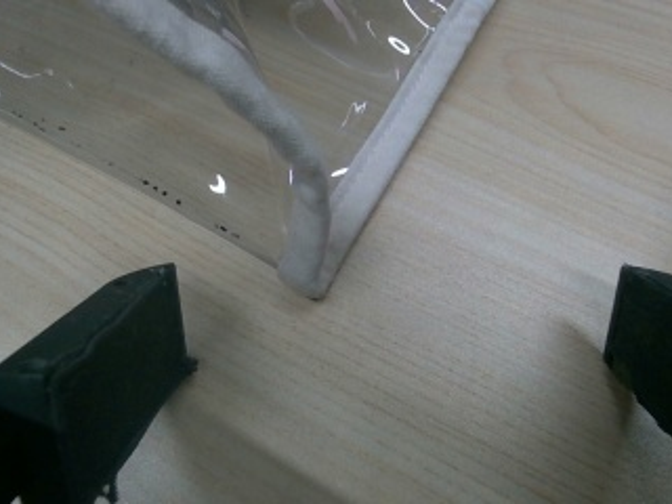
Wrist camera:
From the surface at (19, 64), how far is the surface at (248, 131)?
80 mm

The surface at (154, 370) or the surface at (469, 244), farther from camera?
the surface at (469, 244)

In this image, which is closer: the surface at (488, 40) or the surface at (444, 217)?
the surface at (444, 217)

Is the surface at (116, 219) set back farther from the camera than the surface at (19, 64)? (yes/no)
no

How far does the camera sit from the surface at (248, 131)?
130 mm

